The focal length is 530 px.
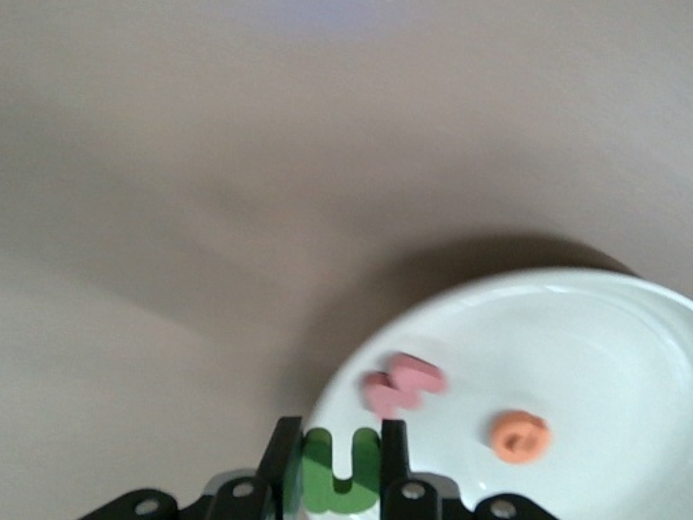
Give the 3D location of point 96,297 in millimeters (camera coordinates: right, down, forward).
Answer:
(-101, 15, 221)

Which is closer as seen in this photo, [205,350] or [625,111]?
[625,111]

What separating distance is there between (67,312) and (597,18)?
0.753 ft

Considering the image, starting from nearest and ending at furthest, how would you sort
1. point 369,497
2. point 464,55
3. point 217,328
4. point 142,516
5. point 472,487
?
point 142,516, point 369,497, point 464,55, point 217,328, point 472,487

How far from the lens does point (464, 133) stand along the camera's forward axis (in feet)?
0.625

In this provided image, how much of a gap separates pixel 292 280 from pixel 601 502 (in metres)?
0.197

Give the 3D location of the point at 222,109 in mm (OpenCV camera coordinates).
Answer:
(-43, -53, 188)

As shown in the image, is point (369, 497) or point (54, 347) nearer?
point (369, 497)

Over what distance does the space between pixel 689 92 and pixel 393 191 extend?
113 mm

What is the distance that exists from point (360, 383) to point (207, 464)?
92 millimetres

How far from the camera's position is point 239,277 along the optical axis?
216 mm

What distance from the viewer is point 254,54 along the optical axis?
0.593 feet

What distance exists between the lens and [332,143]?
19.3 centimetres

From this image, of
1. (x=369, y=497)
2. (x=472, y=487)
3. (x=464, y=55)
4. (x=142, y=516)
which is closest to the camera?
(x=142, y=516)

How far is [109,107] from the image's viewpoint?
18.9cm

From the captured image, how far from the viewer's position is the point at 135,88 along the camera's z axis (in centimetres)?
18.6

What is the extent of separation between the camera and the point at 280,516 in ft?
0.417

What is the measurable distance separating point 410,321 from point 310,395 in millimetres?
69

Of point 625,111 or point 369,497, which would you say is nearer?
point 369,497

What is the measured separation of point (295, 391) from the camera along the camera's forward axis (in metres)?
0.239

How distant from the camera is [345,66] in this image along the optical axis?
0.597 feet

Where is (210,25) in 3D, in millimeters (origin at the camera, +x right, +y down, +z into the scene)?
(-45, -78, 177)

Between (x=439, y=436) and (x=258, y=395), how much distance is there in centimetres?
8.6
